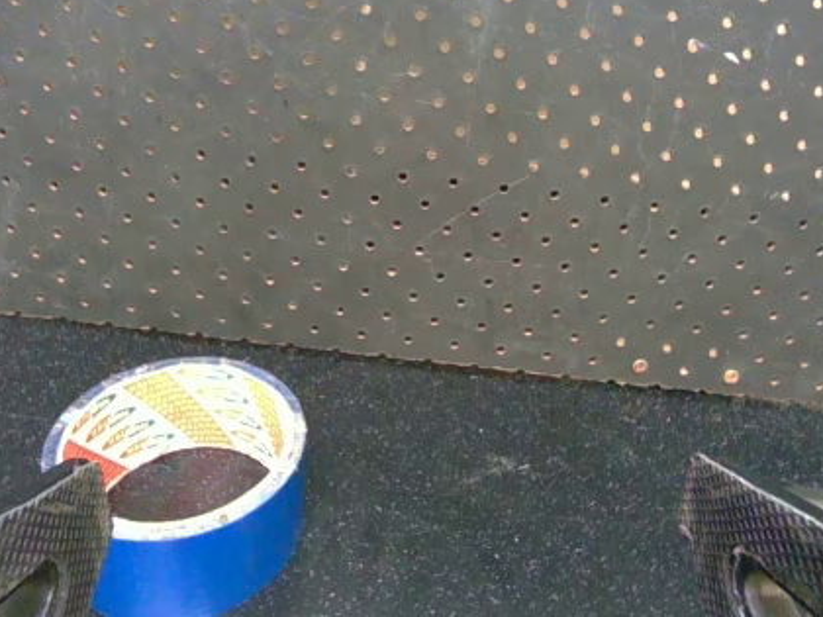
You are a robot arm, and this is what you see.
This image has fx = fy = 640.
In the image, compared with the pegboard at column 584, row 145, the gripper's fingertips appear lower.
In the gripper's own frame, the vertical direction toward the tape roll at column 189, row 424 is down.
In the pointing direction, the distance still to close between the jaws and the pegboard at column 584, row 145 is 23.6 cm.
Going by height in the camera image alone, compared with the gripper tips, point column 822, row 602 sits lower.
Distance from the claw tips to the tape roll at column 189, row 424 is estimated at 20.8 cm.
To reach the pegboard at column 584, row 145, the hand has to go right.
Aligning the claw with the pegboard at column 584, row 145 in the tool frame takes 8.8 cm to the right and 2.2 cm down.
